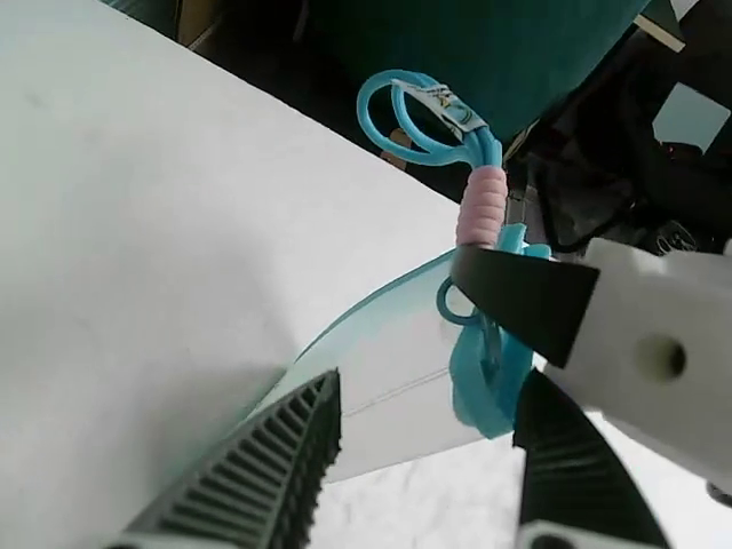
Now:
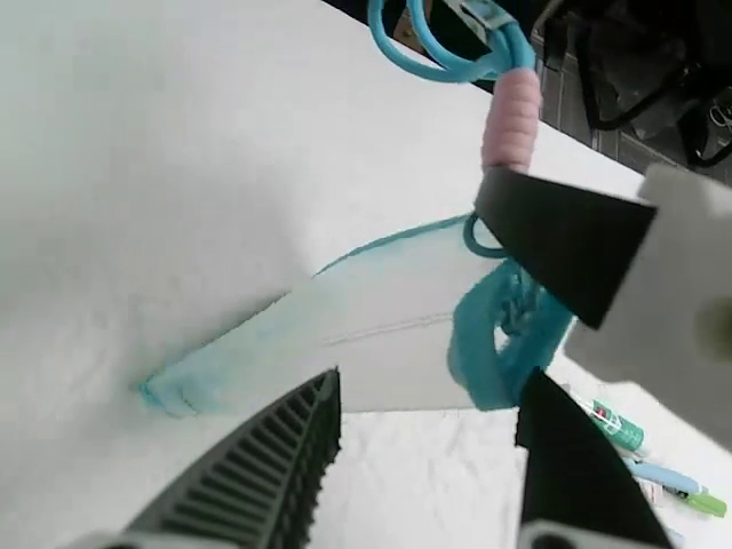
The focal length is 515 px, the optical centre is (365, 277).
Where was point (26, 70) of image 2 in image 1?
[75, 165]
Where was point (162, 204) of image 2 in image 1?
[184, 282]
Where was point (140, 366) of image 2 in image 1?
[152, 428]
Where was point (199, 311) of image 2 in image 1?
[211, 379]
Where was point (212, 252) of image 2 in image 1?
[225, 326]
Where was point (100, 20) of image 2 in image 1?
[142, 129]
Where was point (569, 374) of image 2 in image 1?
hidden
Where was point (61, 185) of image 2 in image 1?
[95, 262]
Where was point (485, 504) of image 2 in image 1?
out of view
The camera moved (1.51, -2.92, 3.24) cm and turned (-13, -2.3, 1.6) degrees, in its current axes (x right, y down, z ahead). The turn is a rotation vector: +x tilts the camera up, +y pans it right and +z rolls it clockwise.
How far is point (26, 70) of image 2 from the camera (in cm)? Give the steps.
In image 1: (75, 165)
Lens distortion: small
Without the rotation = (75, 165) rotated by (13, 2.3, -1.6) degrees = (76, 47)
Shift in x = 76 − 26 = 50 px
Pixels from centre = 76 − 365 = -289 px
Depth = (focal length × move right − pixels from centre × move ahead) / shift = (515 × 1.51 − (-289) × 3.24) / 50 = (777.65 − (-936.36)) / 50 = 1714.01 / 50 = 34.3 cm
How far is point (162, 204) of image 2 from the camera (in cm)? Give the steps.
In image 1: (184, 282)
Lens distortion: small
Without the rotation = (184, 282) rotated by (13, 2.3, -1.6) degrees = (202, 169)
Shift in x = 202 − 162 = 40 px
Pixels from centre = 202 − 365 = -163 px
Depth = (focal length × move right − pixels from centre × move ahead) / shift = (515 × 1.51 − (-163) × 3.24) / 40 = (777.65 − (-528.12)) / 40 = 1305.77 / 40 = 32.6 cm
